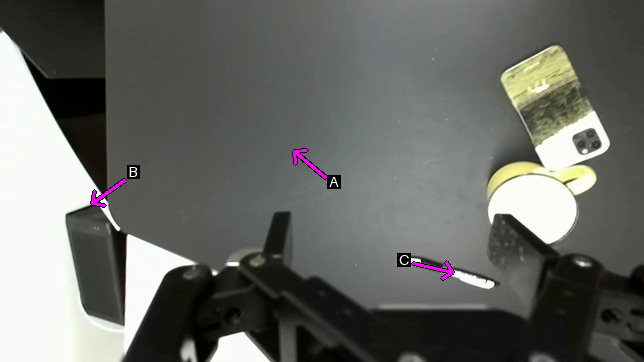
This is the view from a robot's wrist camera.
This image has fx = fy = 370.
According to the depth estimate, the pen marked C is 58.1 cm from the camera.
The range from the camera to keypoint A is 60.6 cm.
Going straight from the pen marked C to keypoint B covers 133.4 cm.
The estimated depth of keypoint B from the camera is 138.2 cm.
